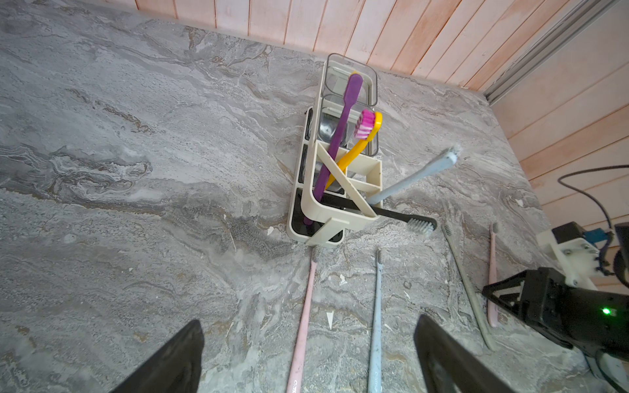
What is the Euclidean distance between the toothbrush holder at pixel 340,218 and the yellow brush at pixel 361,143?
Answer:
0.072 meters.
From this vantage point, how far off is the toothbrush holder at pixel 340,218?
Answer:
0.221 meters.
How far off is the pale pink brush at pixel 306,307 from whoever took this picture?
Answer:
0.271 meters.
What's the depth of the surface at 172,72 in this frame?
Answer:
0.356 meters.
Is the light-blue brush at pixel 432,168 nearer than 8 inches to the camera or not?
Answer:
Yes.
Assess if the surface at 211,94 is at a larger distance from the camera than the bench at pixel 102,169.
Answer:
Yes.
